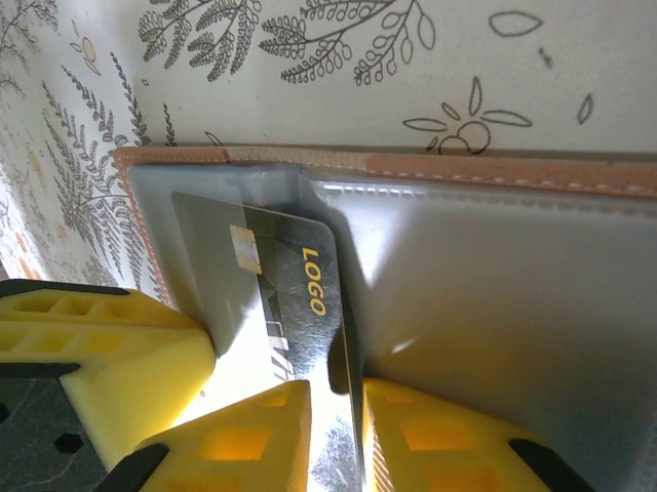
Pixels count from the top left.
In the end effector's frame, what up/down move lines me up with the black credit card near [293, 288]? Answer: 1.0 in up.
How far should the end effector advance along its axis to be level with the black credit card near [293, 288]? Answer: 0.3 in.
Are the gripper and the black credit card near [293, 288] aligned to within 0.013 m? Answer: no
